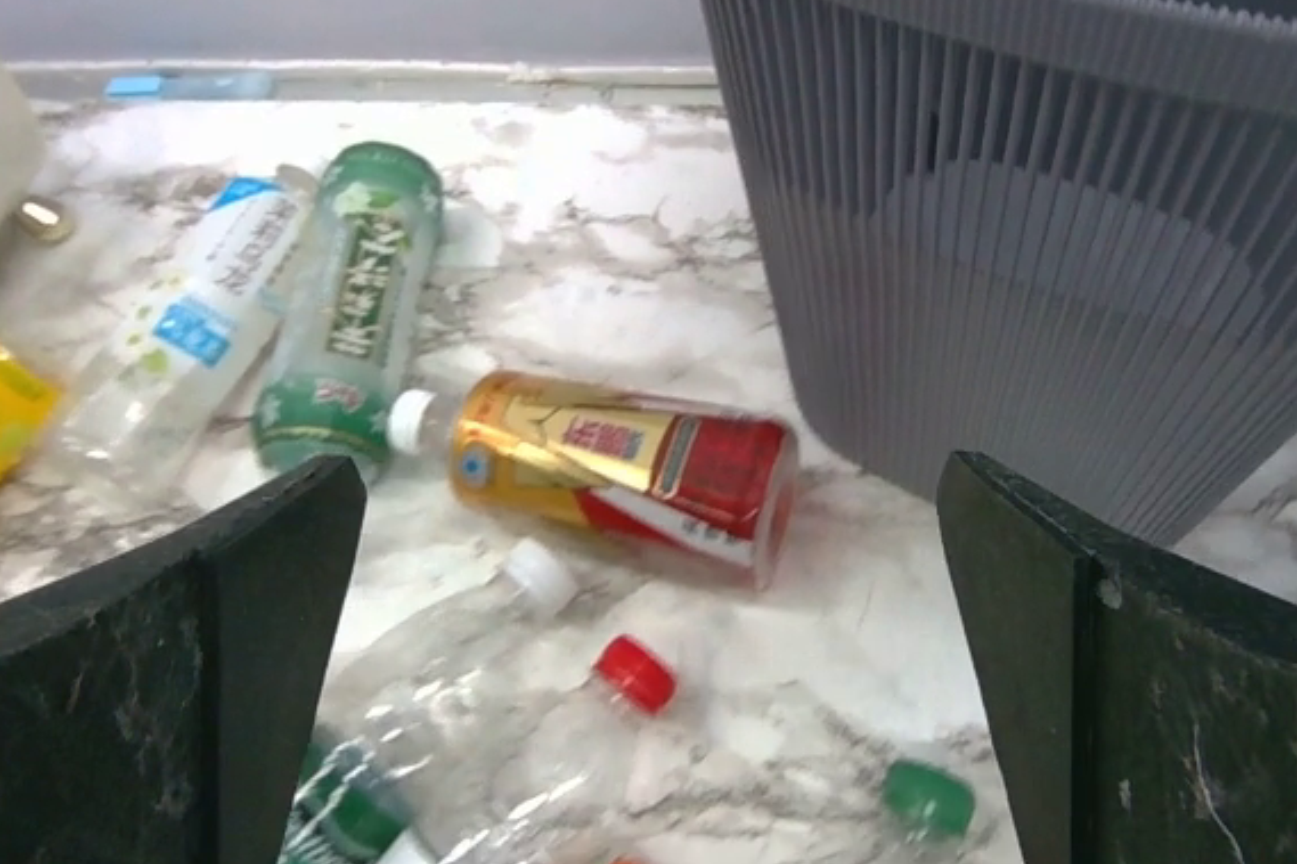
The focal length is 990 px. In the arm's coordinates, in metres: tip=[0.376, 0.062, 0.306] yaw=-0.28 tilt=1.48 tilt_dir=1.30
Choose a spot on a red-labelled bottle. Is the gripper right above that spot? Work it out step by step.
Red-labelled bottle: pixel (657, 473)
Spot straight below the gripper: (777, 811)
Offset right in the image ≈ -0.035 m
Offset up in the image ≈ 0.115 m
Image right, in the arm's axes = (cos(yaw), sin(yaw)) = (cos(-0.28), sin(-0.28)) = (0.961, -0.276)
Image up, in the arm's axes = (-sin(yaw), cos(yaw)) = (0.276, 0.961)
Move = offset right * image right + offset up * image up = -0.035 * (0.961, -0.276) + 0.115 * (0.276, 0.961) = (-0.002, 0.120) m
Target = tip + move = (0.376, 0.062) + (-0.002, 0.120) = (0.374, 0.182) m
Distance to move = sqrt((-0.002)^2 + 0.120^2) = 0.120 m
Lined up (within 0.02 m)? 0.120 >= 0.02, so no
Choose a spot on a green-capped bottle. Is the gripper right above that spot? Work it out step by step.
Green-capped bottle: pixel (343, 352)
Spot straight below the gripper: (777, 811)
Offset right in the image ≈ -0.184 m
Offset up in the image ≈ 0.192 m
Image right, in the arm's axes = (cos(yaw), sin(yaw)) = (cos(-0.28), sin(-0.28)) = (0.961, -0.276)
Image up, in the arm's axes = (-sin(yaw), cos(yaw)) = (0.276, 0.961)
Move = offset right * image right + offset up * image up = -0.184 * (0.961, -0.276) + 0.192 * (0.276, 0.961) = (-0.124, 0.235) m
Target = tip + move = (0.376, 0.062) + (-0.124, 0.235) = (0.252, 0.297) m
Distance to move = sqrt((-0.124)^2 + 0.235^2) = 0.266 m
Lined up (within 0.02 m)? 0.266 >= 0.02, so no
